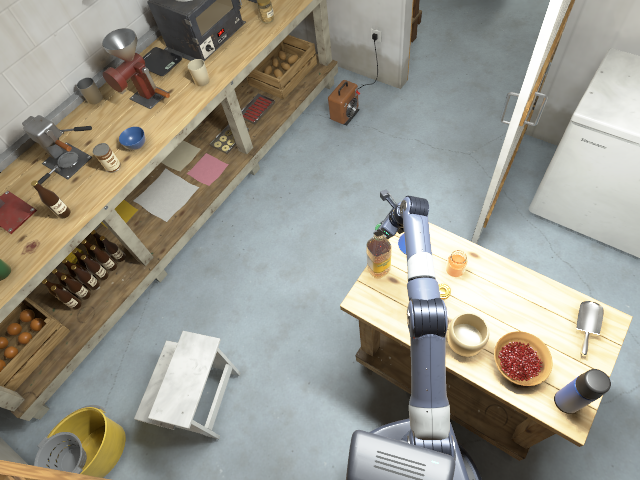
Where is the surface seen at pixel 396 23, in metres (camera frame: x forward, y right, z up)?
(3.164, 0.506, 1.432)

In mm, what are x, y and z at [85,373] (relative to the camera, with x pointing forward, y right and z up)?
(2699, -1323, -753)

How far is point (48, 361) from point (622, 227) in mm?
3137

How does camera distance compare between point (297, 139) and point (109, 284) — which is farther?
point (297, 139)

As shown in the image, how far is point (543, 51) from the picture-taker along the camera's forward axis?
1.67 meters

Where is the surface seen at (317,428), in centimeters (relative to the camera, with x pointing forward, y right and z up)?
(242.3, -1.3, -95.4)

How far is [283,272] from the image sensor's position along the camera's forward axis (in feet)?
9.52

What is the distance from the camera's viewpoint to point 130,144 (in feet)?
7.71

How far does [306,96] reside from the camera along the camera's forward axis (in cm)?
335.6

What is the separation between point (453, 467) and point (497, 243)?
2.27 metres

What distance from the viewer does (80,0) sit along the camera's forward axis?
2354 mm

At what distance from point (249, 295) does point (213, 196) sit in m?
0.66

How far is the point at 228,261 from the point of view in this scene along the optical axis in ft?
9.78

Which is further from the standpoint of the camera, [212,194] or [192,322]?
[212,194]

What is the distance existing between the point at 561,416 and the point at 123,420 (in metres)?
2.12

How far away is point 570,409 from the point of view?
148.7cm

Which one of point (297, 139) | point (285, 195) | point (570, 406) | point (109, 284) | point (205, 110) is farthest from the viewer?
point (297, 139)

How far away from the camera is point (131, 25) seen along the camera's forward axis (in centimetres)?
265.1

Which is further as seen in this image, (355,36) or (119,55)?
(355,36)

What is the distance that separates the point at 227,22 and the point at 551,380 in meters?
2.35

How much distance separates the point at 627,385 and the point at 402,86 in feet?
7.94

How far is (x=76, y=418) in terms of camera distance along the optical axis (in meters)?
2.36

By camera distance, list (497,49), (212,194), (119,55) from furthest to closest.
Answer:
(497,49) → (212,194) → (119,55)
